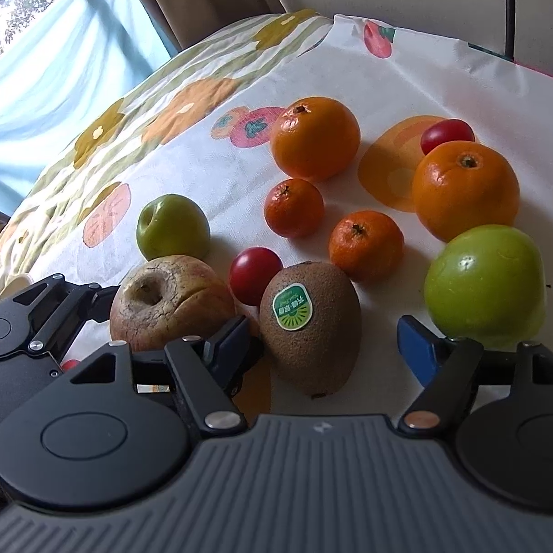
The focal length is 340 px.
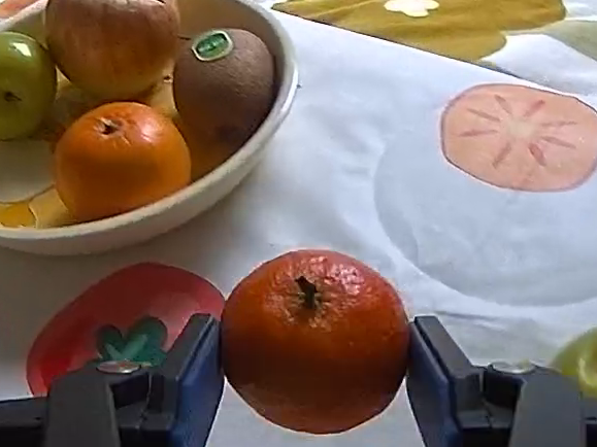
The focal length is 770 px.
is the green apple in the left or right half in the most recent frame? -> left
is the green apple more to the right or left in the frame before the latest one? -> right
